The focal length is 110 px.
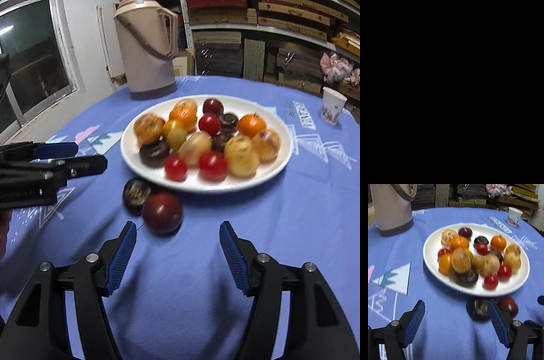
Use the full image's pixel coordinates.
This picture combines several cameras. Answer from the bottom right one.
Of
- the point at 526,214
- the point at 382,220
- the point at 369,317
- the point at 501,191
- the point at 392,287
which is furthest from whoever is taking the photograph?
the point at 526,214

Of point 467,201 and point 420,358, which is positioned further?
point 467,201

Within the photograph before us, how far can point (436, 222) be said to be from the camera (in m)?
0.420

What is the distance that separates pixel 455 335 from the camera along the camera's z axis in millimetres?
152

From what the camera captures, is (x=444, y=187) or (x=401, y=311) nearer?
(x=401, y=311)

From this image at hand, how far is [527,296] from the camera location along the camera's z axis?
0.660ft

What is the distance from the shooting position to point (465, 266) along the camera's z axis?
0.577ft

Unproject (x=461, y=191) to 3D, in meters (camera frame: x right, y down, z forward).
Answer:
(0.065, -0.962, 1.063)

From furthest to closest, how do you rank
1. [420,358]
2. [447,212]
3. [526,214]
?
[526,214] → [447,212] → [420,358]

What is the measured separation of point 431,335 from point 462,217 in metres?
0.474

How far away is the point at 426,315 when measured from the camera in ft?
0.565

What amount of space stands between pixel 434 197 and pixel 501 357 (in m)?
1.453

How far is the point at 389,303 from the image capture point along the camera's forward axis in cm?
18.0

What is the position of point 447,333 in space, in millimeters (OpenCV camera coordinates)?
(-13, 97, 154)

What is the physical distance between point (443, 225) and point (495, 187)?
115.2cm

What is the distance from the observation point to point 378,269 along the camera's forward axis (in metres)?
0.236

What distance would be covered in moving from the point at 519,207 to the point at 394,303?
67.19 inches

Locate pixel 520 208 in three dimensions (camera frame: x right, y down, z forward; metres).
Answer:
(0.904, -0.903, 1.163)

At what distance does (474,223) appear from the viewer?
0.429 meters

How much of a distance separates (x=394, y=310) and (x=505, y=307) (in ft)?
0.638

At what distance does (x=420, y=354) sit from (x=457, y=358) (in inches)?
2.22

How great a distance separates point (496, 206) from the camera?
1207 mm

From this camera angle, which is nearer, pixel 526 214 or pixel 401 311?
pixel 401 311
